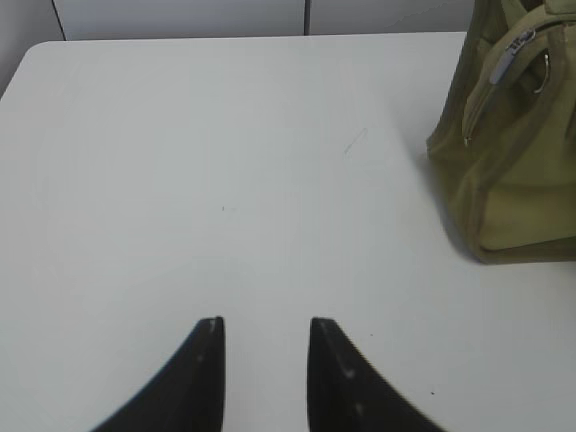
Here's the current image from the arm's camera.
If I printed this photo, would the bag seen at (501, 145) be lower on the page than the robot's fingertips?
No.
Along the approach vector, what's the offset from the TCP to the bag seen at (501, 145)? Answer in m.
0.262 m more.
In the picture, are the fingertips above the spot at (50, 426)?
Yes.
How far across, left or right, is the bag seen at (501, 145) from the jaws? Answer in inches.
Roughly 6.9 in to the right.
